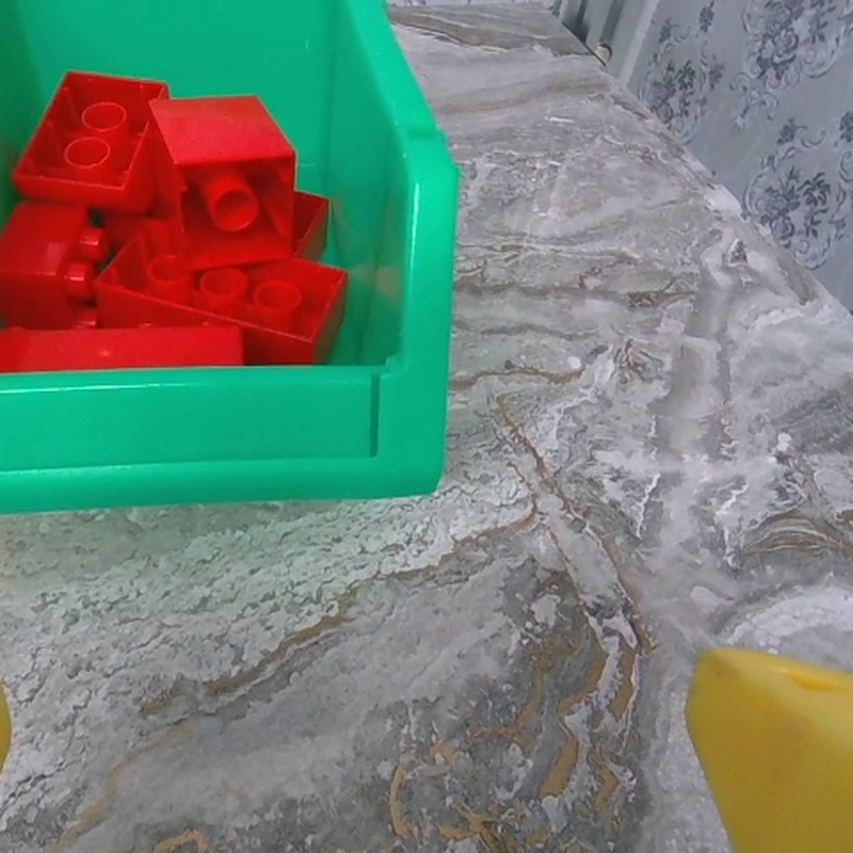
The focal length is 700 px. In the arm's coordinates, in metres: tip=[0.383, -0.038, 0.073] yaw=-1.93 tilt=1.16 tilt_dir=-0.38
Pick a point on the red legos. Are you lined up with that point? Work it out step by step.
Red legos: at (169, 233)
Spot straight below the gripper: (334, 797)
Error right in the picture ≈ -0.046 m
Error up in the picture ≈ 0.132 m
Picture right, in the arm's axes = (cos(yaw), sin(yaw)) = (cos(-1.93), sin(-1.93)) = (-0.352, -0.936)
Picture up, in the arm's axes = (-sin(yaw), cos(yaw)) = (0.936, -0.352)
Move = error right × picture right + error up × picture up = -0.046 × (-0.352, -0.936) + 0.132 × (0.936, -0.352) = (0.140, -0.003) m
New position = tip + move = (0.383, -0.038) + (0.140, -0.003) = (0.523, -0.041) m
Length of the move = √(0.140² + (-0.003)²) = 0.140 m
Lined up (within 0.02 m)? 0.140 ≥ 0.02, so no
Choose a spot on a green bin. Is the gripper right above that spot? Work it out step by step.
Green bin: at (151, 429)
Spot straight below the gripper: (334, 797)
Error right in the picture ≈ -0.038 m
Error up in the picture ≈ 0.059 m
Picture right, in the arm's axes = (cos(yaw), sin(yaw)) = (cos(-1.93), sin(-1.93)) = (-0.352, -0.936)
Picture up, in the arm's axes = (-sin(yaw), cos(yaw)) = (0.936, -0.352)
Move = error right × picture right + error up × picture up = -0.038 × (-0.352, -0.936) + 0.059 × (0.936, -0.352) = (0.069, 0.015) m
New position = tip + move = (0.383, -0.038) + (0.069, 0.015) = (0.452, -0.023) m
Length of the move = √(0.069² + 0.015²) = 0.071 m
Lined up (within 0.02 m)? 0.071 ≥ 0.02, so no
